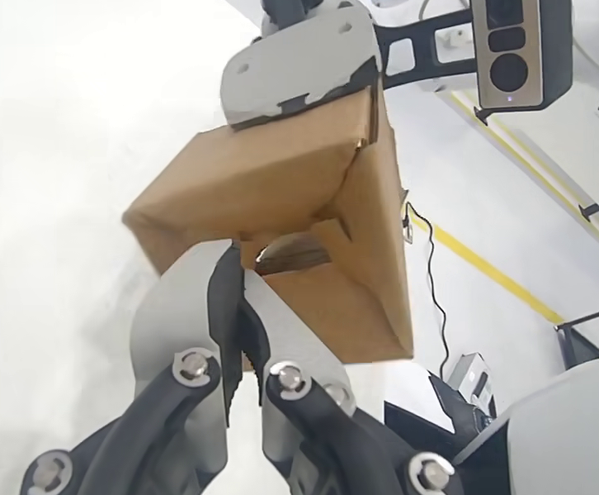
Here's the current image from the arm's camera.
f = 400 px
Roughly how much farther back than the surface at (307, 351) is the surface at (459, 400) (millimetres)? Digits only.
776

